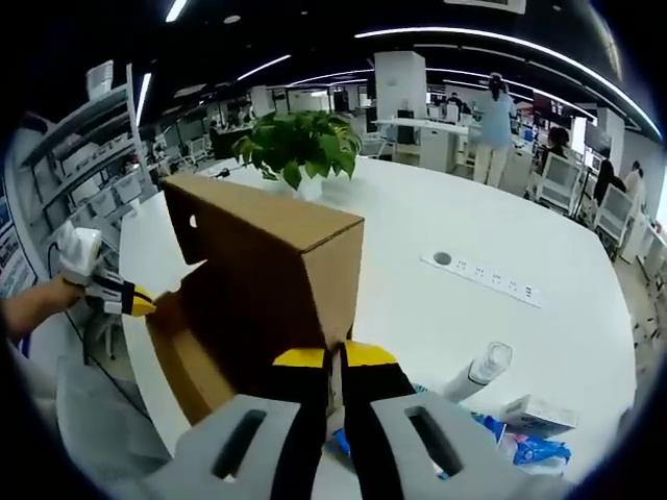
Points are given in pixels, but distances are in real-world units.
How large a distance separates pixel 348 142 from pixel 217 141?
271.4 centimetres

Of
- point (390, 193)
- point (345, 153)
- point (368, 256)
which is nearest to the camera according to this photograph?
point (368, 256)

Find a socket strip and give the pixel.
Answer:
(486, 276)

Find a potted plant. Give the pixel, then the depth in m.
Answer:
[299,144], 0.526 m

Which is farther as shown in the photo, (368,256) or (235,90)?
(235,90)

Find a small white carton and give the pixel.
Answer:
[539,415]

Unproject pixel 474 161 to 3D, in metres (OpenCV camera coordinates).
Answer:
(1.679, -1.010, 2.110)

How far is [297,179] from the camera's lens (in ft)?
1.716

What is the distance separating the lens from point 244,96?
4.961 metres

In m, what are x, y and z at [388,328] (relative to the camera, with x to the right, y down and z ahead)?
(0.082, 0.126, 0.312)

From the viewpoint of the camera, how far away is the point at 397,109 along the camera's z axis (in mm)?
4338

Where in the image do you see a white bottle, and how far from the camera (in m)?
[477,372], 0.153 m

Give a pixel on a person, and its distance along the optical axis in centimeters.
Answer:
[492, 116], 151.9 centimeters

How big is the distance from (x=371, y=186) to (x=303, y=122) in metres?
0.342

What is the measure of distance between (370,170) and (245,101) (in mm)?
6363

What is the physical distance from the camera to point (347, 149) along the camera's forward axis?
24.94 inches

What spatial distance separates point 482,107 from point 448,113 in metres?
2.847

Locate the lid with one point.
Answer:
(273, 242)

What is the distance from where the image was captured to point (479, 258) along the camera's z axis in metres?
0.406

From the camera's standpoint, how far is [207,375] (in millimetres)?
249

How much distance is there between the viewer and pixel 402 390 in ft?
0.207

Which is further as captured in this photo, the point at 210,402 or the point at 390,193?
the point at 390,193

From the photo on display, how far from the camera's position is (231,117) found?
201.22 inches
